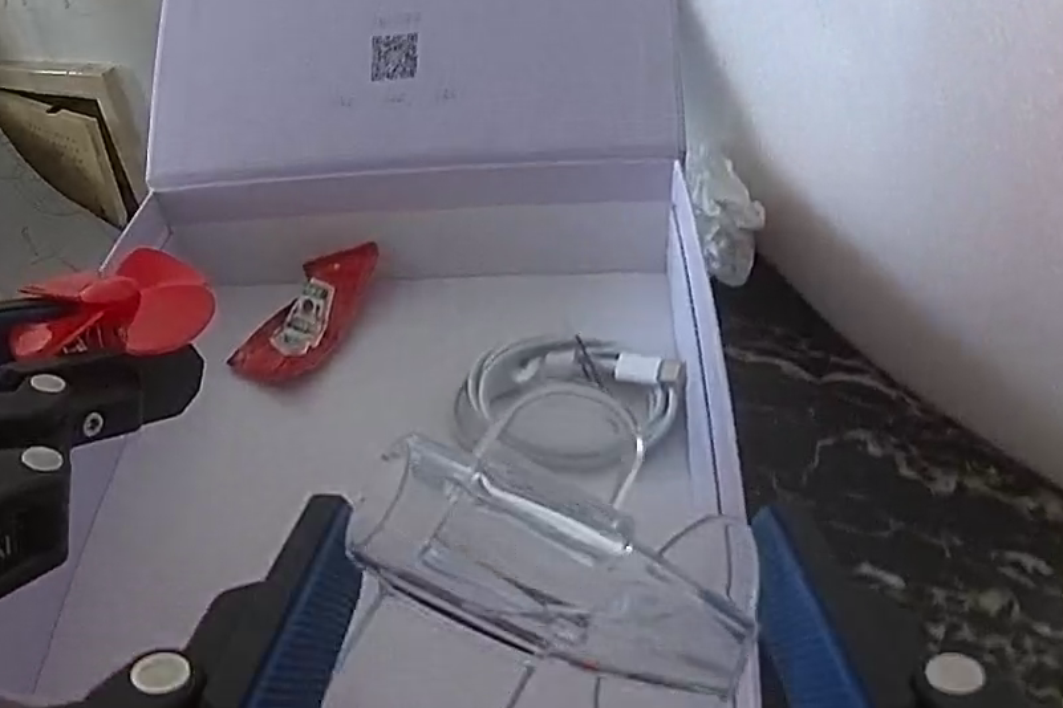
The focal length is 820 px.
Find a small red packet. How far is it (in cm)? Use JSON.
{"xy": [303, 333], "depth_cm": 31.3}
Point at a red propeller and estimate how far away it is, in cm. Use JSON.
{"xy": [155, 304], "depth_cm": 16.3}
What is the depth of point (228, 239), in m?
0.331
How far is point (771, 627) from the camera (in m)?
0.100
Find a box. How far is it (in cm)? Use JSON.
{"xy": [421, 11], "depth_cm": 30.7}
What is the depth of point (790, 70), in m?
0.276
